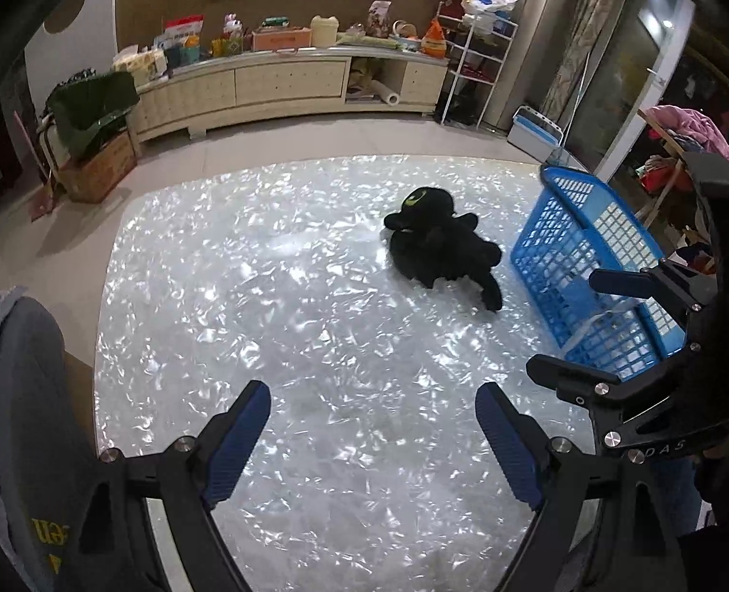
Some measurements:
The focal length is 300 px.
Q1. Find the distance between the point at (x=510, y=417) and the point at (x=415, y=116).
[1] 50.4 inches [2] 72.9 inches
A1. 2

Q2. How long would a straight line from the point at (x=171, y=89) to the point at (x=425, y=100) be?
[1] 86.2 inches [2] 34.3 inches [3] 21.7 inches [4] 54.4 inches
A2. 4

Q3. Estimate the camera's range to the point at (x=433, y=490).
[1] 16.3 inches [2] 7.6 inches
A3. 2

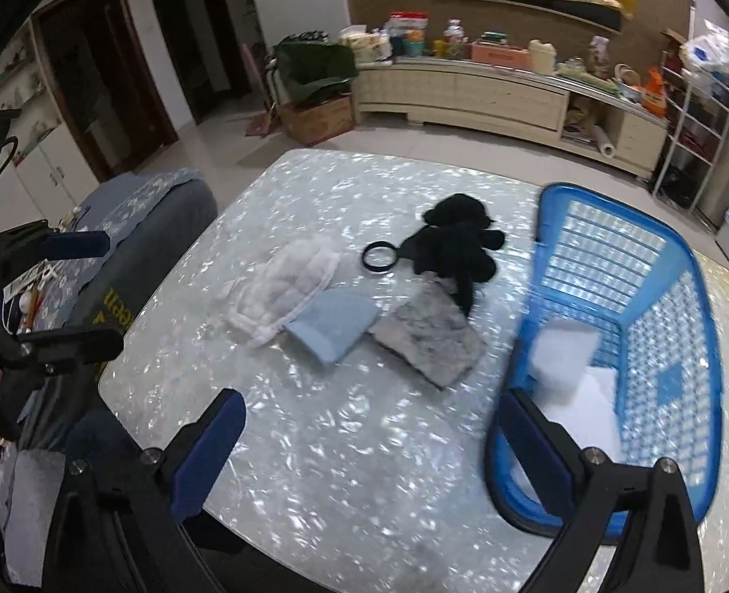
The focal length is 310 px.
Q4. Find the distance between the point at (x=461, y=104) and the point at (x=129, y=216).
[1] 35.2 inches [2] 58.1 inches
A4. 2

Q5. How long would a straight line from the point at (x=151, y=341) to the point at (x=324, y=557) be?
[1] 9.0 inches [2] 13.4 inches [3] 30.0 inches [4] 20.1 inches
A5. 2

Q6. Estimate the camera's range to the point at (x=129, y=216).
[1] 41.9 inches [2] 22.7 inches [3] 77.3 inches
A6. 2

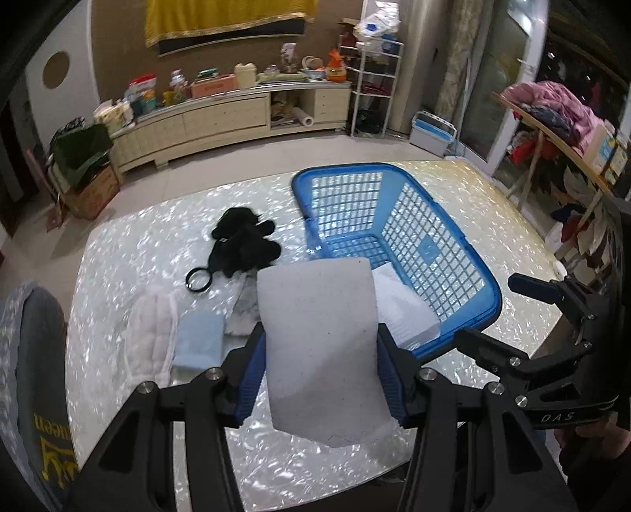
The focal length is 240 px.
Q7. Find the distance between the point at (x=342, y=307) and the point at (x=299, y=388).
[1] 0.5 inches [2] 0.9 inches [3] 1.6 inches
A7. 3

Q8. How long would a straight line from the point at (x=169, y=225) to the point at (x=399, y=385) be?
[1] 19.0 inches [2] 12.3 inches [3] 8.0 inches [4] 5.2 inches
A8. 1

Q9. Estimate the camera's range to the point at (x=299, y=388).
[1] 0.9 inches [2] 3.7 inches [3] 1.8 inches
A9. 2

